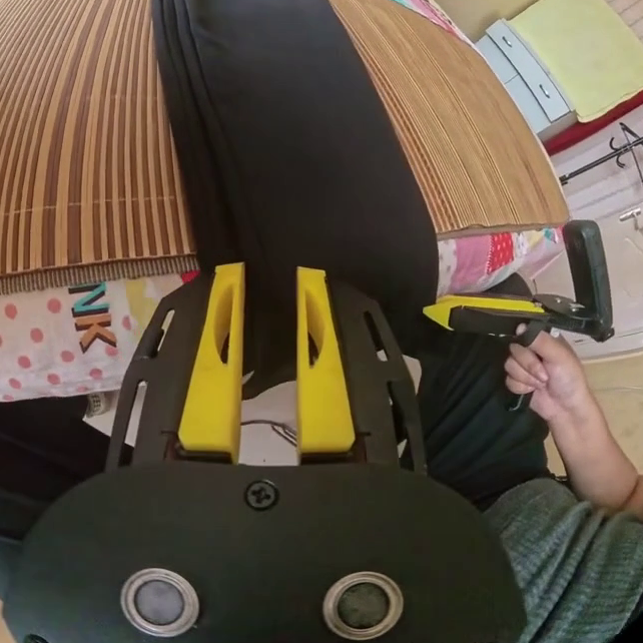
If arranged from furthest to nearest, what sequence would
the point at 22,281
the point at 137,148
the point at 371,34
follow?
the point at 371,34 > the point at 137,148 > the point at 22,281

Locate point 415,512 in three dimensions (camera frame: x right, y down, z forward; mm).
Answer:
(21, 41, 53)

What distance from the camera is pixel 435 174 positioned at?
41.0 centimetres

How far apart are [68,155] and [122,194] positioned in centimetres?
6.8

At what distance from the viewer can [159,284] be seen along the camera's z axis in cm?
19.1

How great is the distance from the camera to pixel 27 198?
0.12m

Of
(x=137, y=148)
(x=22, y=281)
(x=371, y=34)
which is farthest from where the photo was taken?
(x=371, y=34)

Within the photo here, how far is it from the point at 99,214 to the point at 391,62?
0.64 metres

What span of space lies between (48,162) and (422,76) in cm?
75.5

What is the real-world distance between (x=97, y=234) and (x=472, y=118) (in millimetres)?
874

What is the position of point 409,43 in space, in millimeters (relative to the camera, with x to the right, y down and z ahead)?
(291, -750, 529)

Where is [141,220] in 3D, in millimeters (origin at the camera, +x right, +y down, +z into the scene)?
(-140, -76, 181)

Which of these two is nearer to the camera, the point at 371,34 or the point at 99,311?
the point at 99,311

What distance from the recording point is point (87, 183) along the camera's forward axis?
0.15 m

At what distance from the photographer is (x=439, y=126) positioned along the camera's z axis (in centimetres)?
46.4

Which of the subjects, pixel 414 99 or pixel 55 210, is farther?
pixel 414 99

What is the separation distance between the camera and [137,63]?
0.577ft

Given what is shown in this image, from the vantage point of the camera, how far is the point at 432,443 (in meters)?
0.51

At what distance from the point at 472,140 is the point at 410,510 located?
759 mm

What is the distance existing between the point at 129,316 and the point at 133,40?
1.101ft

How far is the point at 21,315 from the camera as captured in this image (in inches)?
5.06

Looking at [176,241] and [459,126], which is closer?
[176,241]

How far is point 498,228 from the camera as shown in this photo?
1.695ft
